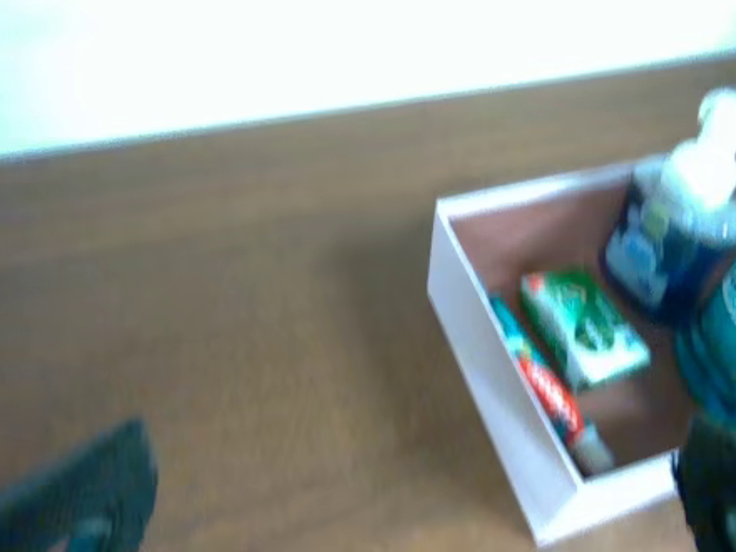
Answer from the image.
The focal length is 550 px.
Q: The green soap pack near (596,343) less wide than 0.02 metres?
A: nope
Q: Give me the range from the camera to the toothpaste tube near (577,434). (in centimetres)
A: approx. 33.5 centimetres
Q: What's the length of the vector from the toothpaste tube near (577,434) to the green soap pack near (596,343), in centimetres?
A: approx. 6.1 centimetres
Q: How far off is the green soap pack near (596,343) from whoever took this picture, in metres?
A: approx. 0.362 metres
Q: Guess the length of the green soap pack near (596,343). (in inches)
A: approx. 3.5 inches
